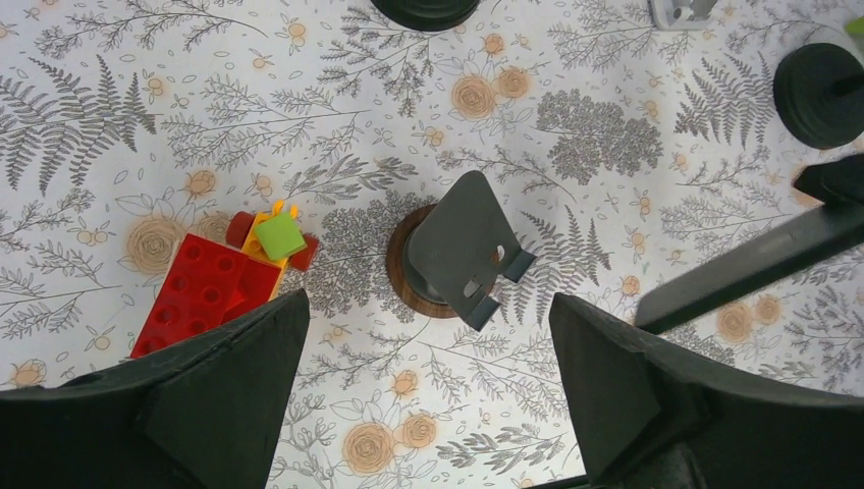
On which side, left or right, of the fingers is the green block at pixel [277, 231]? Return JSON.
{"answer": "left"}

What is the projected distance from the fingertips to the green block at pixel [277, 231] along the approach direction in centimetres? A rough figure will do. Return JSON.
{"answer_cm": 11}

